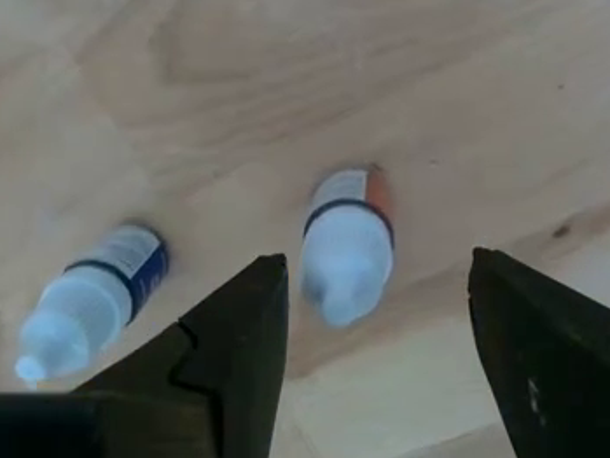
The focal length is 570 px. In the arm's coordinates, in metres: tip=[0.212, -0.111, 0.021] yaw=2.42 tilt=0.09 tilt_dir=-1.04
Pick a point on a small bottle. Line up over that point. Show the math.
Small bottle: pixel (348, 236)
Where the gripper would land: (373, 265)
Error right in the image ≈ -0.005 m
Error up in the image ≈ 0.007 m
Image right, in the arm's axes = (cos(yaw), sin(yaw)) = (cos(2.42), sin(2.42)) = (-0.751, 0.661)
Image up, in the arm's axes = (-sin(yaw), cos(yaw)) = (-0.661, -0.751)
Move = error right * image right + error up * image up = -0.005 * (-0.751, 0.661) + 0.007 * (-0.661, -0.751) = (-0.001, -0.009) m
Goal = tip + move = (0.212, -0.111) + (-0.001, -0.009) = (0.211, -0.120) m
Length of the move = sqrt((-0.001)^2 + (-0.009)^2) = 0.009 m
Already lined up (within 0.02 m)? 0.009 < 0.02, so yes
